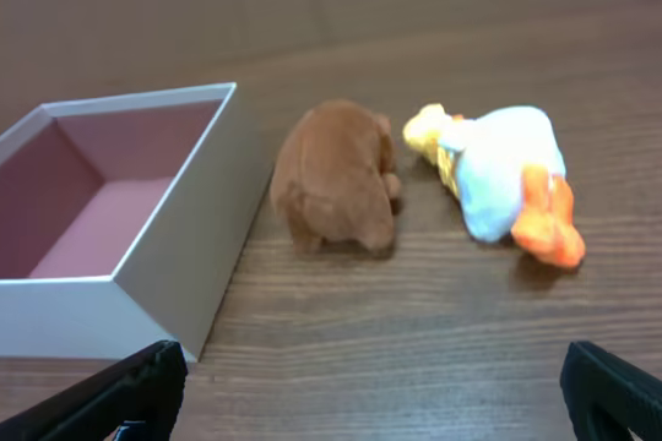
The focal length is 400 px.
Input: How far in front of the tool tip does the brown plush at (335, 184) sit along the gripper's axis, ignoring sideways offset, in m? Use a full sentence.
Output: In the gripper's forward direction, the gap from the tips to the brown plush at (335, 184) measures 0.169 m.
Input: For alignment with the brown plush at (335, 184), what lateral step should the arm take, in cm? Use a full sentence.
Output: The lateral offset of the brown plush at (335, 184) from the gripper fingertips is 2.2 cm to the left.
